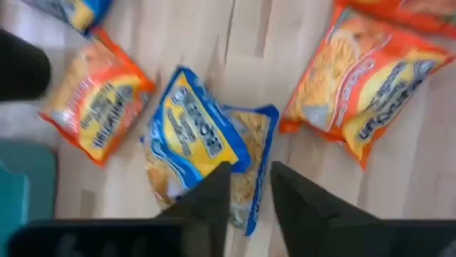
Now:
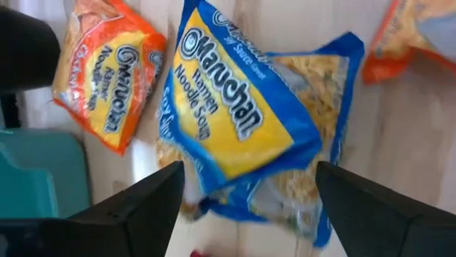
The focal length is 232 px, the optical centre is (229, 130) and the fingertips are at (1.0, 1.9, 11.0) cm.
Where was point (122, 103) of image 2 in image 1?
[111, 126]
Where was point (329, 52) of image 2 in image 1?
[261, 112]
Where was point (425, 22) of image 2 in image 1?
[305, 107]
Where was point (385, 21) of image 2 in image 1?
[290, 100]
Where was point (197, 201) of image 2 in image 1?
[178, 195]
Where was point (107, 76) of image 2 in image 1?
[104, 105]
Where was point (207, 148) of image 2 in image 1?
[190, 161]
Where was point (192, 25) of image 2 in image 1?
[180, 84]
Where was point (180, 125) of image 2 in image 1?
[169, 146]
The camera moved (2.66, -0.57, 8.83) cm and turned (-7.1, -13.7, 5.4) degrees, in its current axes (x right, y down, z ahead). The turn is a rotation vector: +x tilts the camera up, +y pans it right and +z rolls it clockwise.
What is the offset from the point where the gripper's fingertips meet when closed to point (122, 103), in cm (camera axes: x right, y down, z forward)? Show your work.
Match in image 1: (111, 126)
Lens distortion: small
With the camera's turn undone = (111, 126) rotated by (7.1, 13.7, -5.4) degrees = (173, 106)
Disparity in x = 173 - 122 = 51 px
Pixels from centre = 173 - 229 = -56 px
Depth = (focal length · move right - pixels from centre · move ahead) / disparity = (232 · 2.66 - (-56) · 8.83) / 51 = (617.12 - (-494.48)) / 51 = 1111.6 / 51 = 21.8 cm
Right of the camera ≈ -10.2 cm
Down from the camera ≈ -2.5 cm
Offset = (right, down, depth) - fingertips = (-10.2, -2.5, 21.8) - (1.0, 1.9, 11.0) = (-11.2, -4.4, 10.8) cm
Between the fingers? no
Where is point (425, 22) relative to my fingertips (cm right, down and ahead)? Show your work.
Match in image 1: (305, 107)
Lens distortion: small
With the camera's turn undone = (305, 107) rotated by (7.1, 13.7, -5.4) degrees = (371, 62)
Disparity in x = 371 - 425 = -54 px
Pixels from centre = 371 - 229 = 142 px
Depth = (focal length · move right - pixels from centre · move ahead) / disparity = (232 · 2.66 - 142 · 8.83) / (-54) = (617.12 - 1253.86) / (-54) = -636.74 / (-54) = 11.8 cm
Right of the camera = (x - centre x) · depth / focal length = (425 - 229) · 11.8 / 232 = 10.0 cm
Down from the camera = (y - centre y) · depth / focal length = (22 - 130) · 11.8 / 232 = -5.5 cm
Offset = (right, down, depth) - fingertips = (10.0, -5.5, 11.8) - (1.0, 1.9, 11.0) = (9.0, -7.4, 0.8) cm
Between the fingers? no
